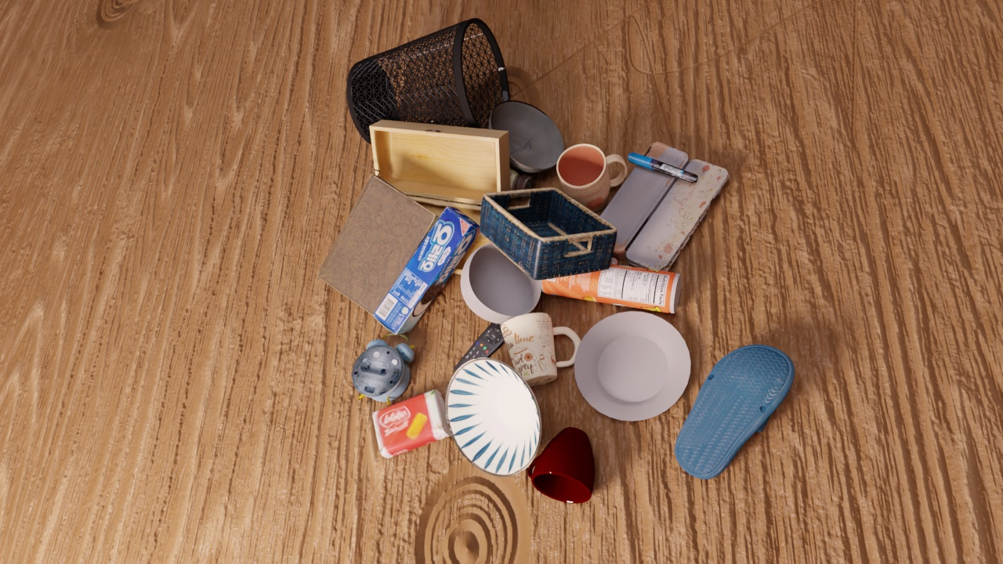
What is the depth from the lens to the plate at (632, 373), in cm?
109.1
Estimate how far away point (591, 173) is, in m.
1.157
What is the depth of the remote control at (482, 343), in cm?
117.7
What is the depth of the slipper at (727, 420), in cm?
100.7
